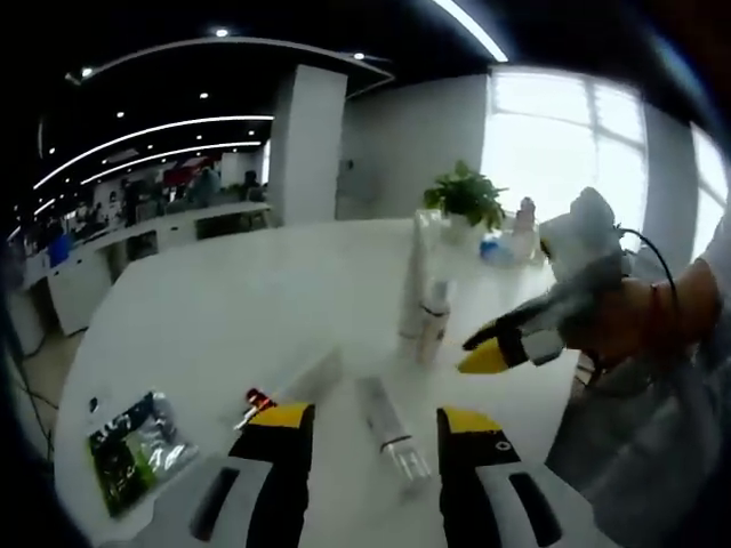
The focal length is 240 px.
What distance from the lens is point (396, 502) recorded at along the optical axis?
142 millimetres

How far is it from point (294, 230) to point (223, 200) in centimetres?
278.4

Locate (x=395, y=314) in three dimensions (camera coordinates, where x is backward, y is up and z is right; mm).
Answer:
(-413, -30, 32)

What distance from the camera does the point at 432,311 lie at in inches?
10.18

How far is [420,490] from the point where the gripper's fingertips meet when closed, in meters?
0.122

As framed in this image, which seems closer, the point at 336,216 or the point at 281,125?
the point at 281,125

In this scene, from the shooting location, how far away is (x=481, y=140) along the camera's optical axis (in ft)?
6.083

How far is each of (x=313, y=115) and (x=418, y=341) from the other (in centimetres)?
281.8

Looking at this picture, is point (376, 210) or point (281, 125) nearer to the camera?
point (281, 125)

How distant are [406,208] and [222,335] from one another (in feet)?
8.840

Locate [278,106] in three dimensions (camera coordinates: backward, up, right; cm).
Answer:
(-206.1, 230.5, -120.2)

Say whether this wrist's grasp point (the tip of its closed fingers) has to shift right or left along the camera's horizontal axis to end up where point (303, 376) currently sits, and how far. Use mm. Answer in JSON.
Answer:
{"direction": "left", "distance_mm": 71}

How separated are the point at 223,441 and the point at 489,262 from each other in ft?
2.818

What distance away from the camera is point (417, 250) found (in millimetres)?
246

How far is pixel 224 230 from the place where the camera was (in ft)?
8.492

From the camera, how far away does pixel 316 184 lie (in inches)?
98.36

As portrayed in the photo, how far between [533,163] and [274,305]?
2.353 meters

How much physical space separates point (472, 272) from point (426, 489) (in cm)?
60.5

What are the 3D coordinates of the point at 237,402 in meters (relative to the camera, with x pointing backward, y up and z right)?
(-0.215, -0.116, -0.154)

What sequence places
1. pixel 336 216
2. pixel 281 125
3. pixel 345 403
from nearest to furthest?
pixel 345 403, pixel 281 125, pixel 336 216

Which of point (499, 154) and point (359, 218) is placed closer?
point (499, 154)

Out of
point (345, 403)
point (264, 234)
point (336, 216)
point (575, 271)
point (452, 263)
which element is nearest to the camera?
point (575, 271)

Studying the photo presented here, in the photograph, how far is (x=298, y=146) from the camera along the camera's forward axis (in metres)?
2.150

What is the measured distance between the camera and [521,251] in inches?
30.58

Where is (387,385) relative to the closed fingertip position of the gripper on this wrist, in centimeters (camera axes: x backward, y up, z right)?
(-14.2, -5.2, 1.5)

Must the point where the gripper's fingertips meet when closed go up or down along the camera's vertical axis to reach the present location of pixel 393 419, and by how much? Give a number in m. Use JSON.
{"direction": "down", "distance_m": 0.057}

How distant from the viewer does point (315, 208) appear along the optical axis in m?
2.633
